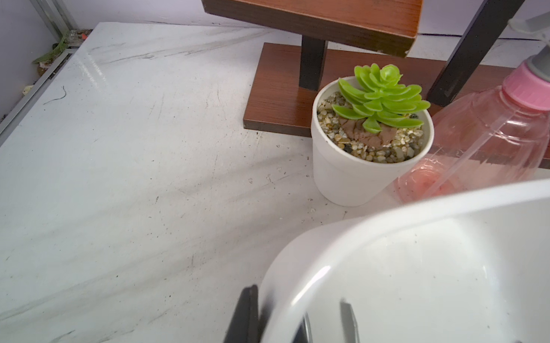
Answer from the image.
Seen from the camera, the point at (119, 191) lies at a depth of 26 centimetres.
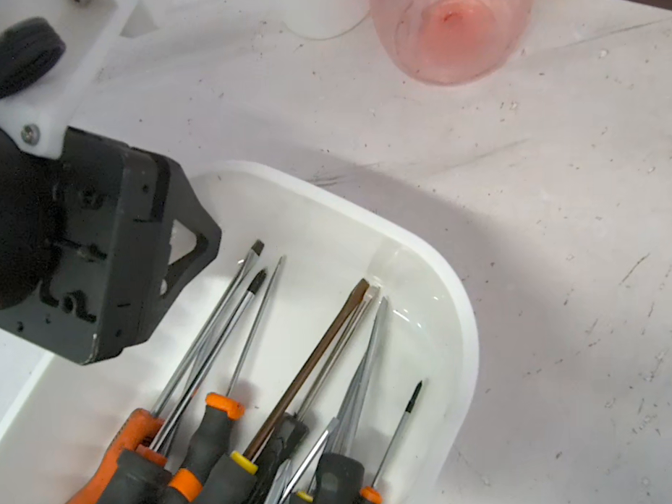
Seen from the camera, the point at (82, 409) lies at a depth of 24 centimetres.
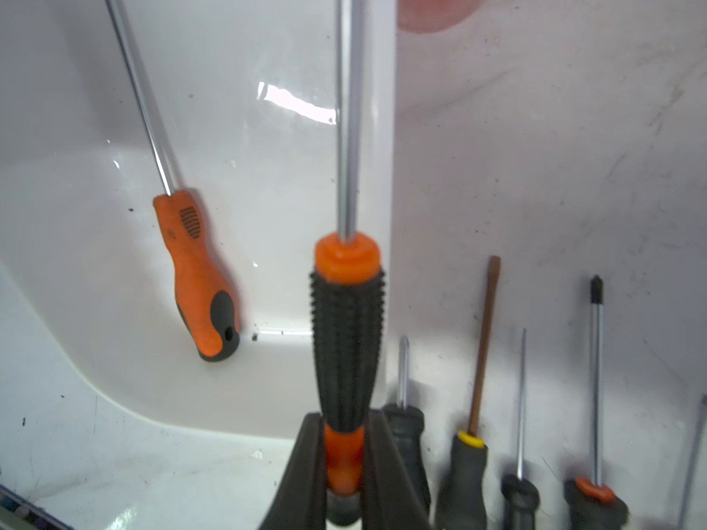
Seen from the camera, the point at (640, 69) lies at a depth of 18 centimetres.
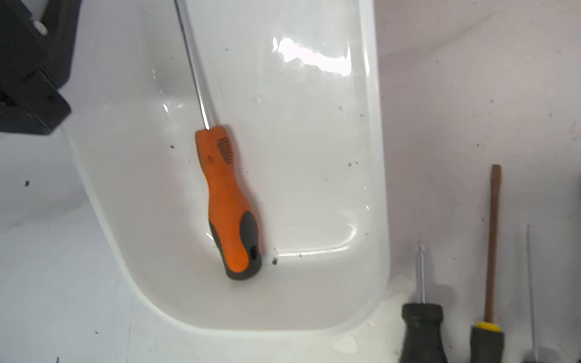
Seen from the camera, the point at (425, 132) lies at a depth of 24 centimetres.
